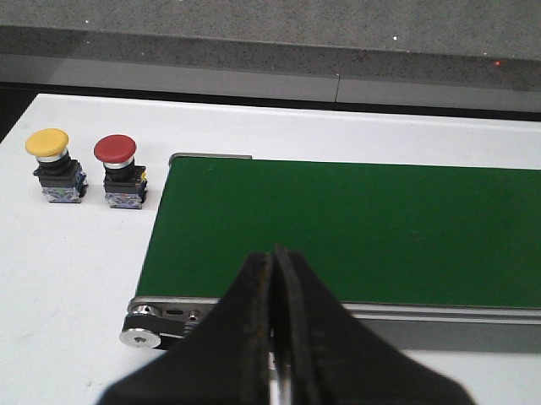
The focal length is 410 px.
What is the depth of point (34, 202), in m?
0.44
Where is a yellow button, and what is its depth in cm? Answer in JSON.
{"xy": [47, 143], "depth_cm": 39.8}
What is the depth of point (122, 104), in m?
0.57
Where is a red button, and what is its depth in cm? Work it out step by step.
Location: (115, 148)
Endpoints: (94, 148), (135, 148)
Span in the image = 135 - 94 = 41 px
Real span ≈ 3.8 cm
Depth = focal length × real span / span in the image = 410 × 3.8 / 41 = 38.0 cm
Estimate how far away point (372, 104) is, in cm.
58.2
